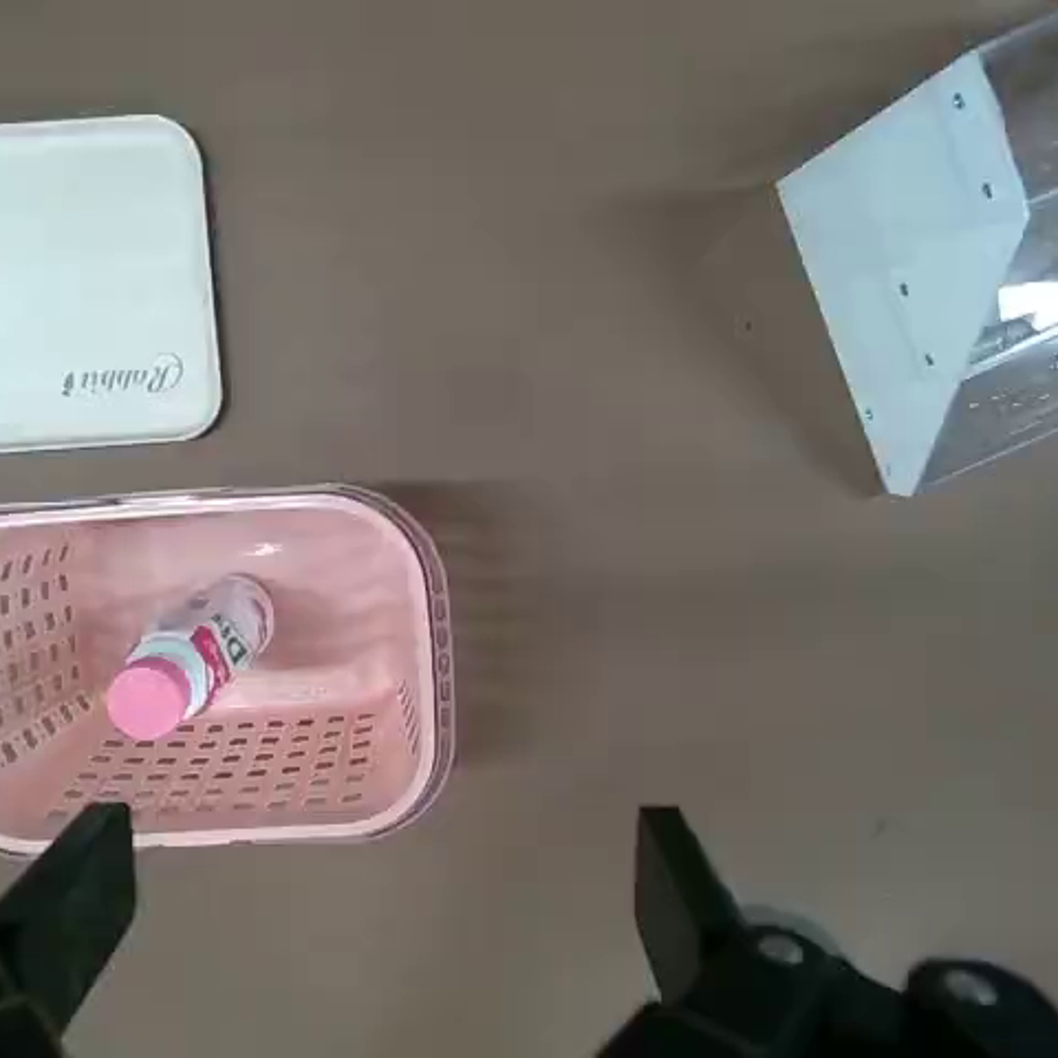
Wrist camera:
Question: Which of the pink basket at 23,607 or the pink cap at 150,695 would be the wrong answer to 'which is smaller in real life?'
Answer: the pink basket

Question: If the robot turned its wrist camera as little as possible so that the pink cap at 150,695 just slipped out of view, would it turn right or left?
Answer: right

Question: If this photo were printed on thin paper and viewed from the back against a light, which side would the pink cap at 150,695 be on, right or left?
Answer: right

